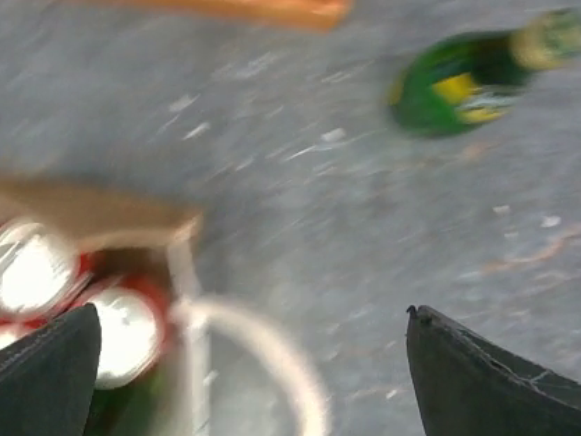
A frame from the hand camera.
The z-distance from the camera to the loose green bottle at <468, 74> is 34cm.
Seen from the camera, the spot at pixel <450, 80> lies at a depth of 35cm.
The actual distance between the loose green bottle at <468, 74> and the spot at pixel <357, 148> is close to 13cm.
As the crow flies, the spot at pixel <194, 91> to the spot at pixel <535, 100> is 29cm.
